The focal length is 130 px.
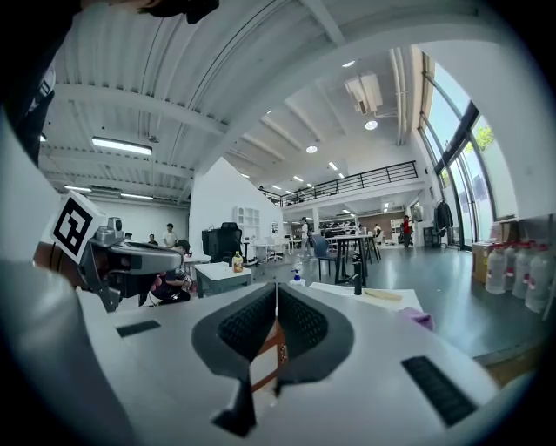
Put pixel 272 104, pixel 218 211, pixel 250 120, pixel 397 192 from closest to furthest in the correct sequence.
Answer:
1. pixel 272 104
2. pixel 250 120
3. pixel 218 211
4. pixel 397 192

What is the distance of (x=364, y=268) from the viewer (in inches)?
65.36

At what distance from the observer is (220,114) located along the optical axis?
1.541 metres

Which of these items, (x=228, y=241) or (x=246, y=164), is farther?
(x=246, y=164)

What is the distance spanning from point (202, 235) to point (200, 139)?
6.774ft

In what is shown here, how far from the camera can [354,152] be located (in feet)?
18.406

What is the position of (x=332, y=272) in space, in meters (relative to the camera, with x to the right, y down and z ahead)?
(1.142, 1.030, 2.538)

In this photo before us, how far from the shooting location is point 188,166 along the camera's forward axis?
280.4 cm

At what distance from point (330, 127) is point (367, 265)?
6308 mm

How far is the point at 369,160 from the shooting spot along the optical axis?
5.132 m

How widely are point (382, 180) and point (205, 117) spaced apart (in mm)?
6476

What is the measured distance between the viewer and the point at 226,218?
3840mm

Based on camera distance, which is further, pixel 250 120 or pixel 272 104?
pixel 250 120

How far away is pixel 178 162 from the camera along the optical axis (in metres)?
2.538

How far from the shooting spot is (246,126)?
5.108 feet

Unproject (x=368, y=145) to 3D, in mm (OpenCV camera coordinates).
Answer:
(4367, -3762, 5038)

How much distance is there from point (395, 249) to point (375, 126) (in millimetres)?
4877

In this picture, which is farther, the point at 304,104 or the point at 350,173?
the point at 350,173

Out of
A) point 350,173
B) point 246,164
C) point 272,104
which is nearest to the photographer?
point 272,104

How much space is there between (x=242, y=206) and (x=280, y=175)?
538.5 cm

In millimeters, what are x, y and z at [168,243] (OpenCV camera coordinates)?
(-3660, 691, 3635)

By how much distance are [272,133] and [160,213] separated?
20.897 ft

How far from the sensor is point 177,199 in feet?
14.819
